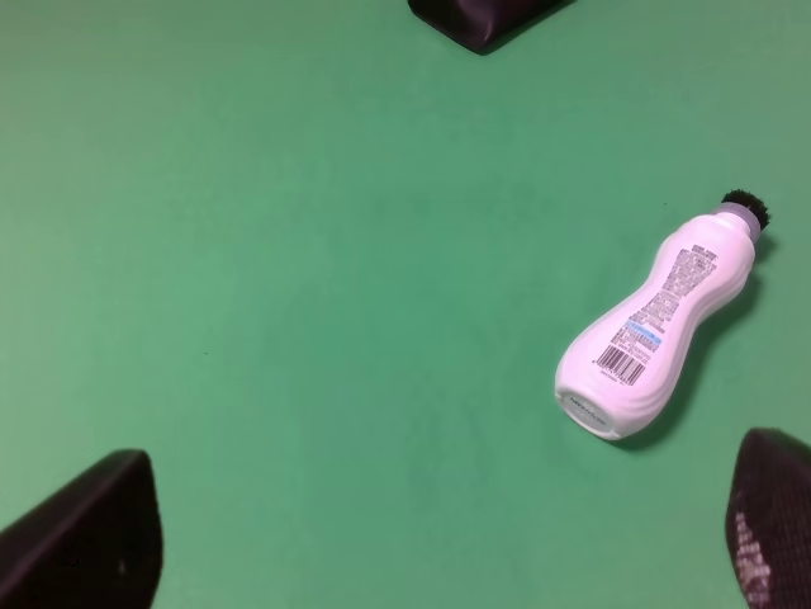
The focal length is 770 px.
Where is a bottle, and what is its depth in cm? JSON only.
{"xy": [621, 368], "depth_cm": 33.8}
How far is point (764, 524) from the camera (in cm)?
9.2
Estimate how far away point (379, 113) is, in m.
0.46
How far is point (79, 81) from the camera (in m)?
0.48
